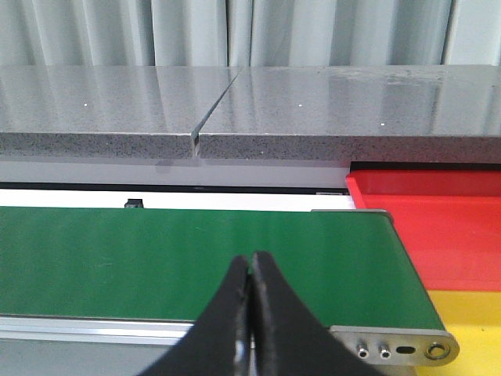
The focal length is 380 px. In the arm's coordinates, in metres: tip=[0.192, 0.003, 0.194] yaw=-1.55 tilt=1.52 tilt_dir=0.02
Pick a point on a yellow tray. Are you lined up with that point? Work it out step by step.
Yellow tray: pixel (473, 322)
Going straight down, the gripper lands: below the picture
Offset right in the picture ≈ 0.187 m
Offset up in the picture ≈ 0.170 m
Picture right, in the arm's axes = (cos(yaw), sin(yaw)) = (cos(-1.55), sin(-1.55)) = (0.021, -1.000)
Picture up, in the arm's axes = (-sin(yaw), cos(yaw)) = (1.000, 0.021)
Move = offset right × picture right + offset up × picture up = 0.187 × (0.021, -1.000) + 0.170 × (1.000, 0.021) = (0.174, -0.183) m
Target = tip + move = (0.192, 0.003) + (0.174, -0.183) = (0.366, -0.180) m
Length of the move = √(0.174² + (-0.183)²) = 0.253 m
Lined up (within 0.02 m)? 0.253 ≥ 0.02, so no
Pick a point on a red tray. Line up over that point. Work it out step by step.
Red tray: pixel (438, 227)
Going straight down, the gripper lands: below the picture
Offset right in the picture ≈ 0.227 m
Offset up in the picture ≈ 0.331 m
Picture right, in the arm's axes = (cos(yaw), sin(yaw)) = (cos(-1.55), sin(-1.55)) = (0.021, -1.000)
Picture up, in the arm's axes = (-sin(yaw), cos(yaw)) = (1.000, 0.021)
Move = offset right × picture right + offset up × picture up = 0.227 × (0.021, -1.000) + 0.331 × (1.000, 0.021) = (0.336, -0.220) m
Target = tip + move = (0.192, 0.003) + (0.336, -0.220) = (0.528, -0.217) m
Length of the move = √(0.336² + (-0.220)²) = 0.402 m
Lined up already (within 0.02 m)? 0.402 ≥ 0.02, so no
